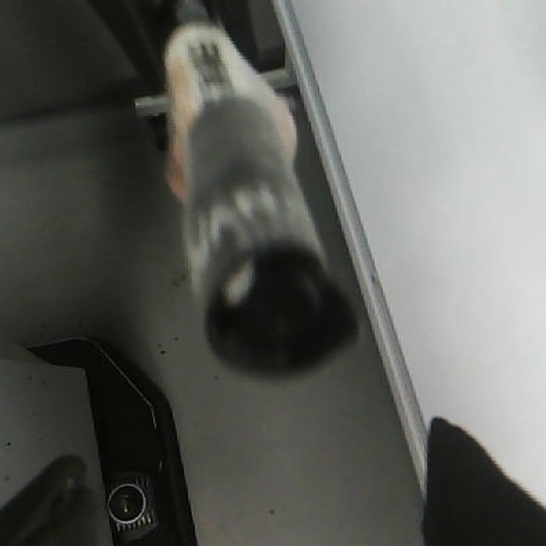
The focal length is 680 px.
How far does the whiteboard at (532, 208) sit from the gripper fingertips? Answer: The gap is 298 millimetres.
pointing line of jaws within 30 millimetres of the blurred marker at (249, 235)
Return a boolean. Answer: False
